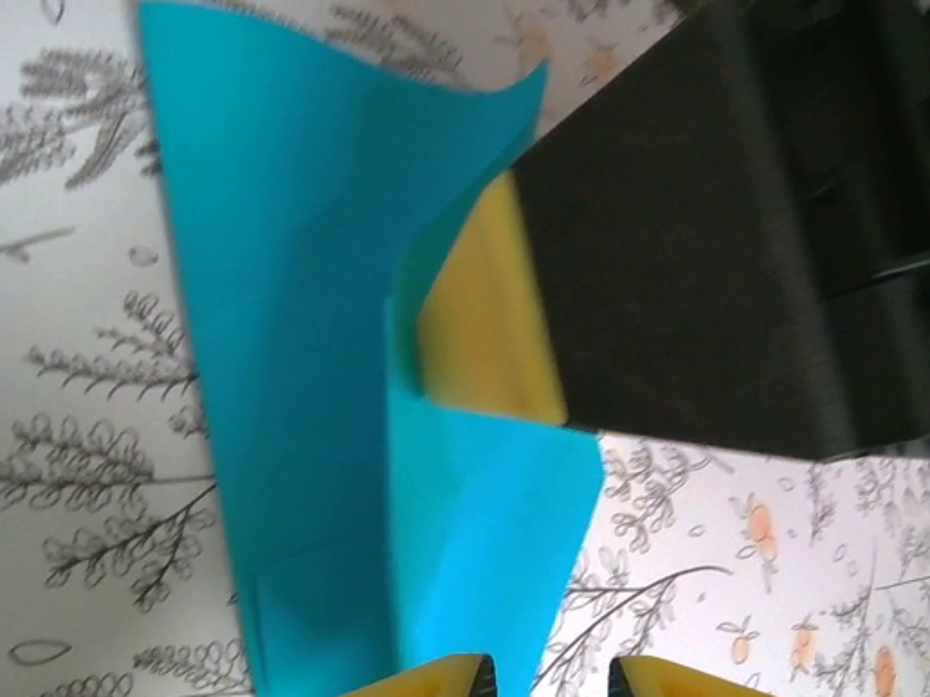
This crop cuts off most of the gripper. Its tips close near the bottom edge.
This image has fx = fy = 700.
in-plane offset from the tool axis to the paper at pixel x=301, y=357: Left by 1.9 inches and up by 1.0 inches
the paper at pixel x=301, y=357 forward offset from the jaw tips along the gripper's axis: 2.3 inches
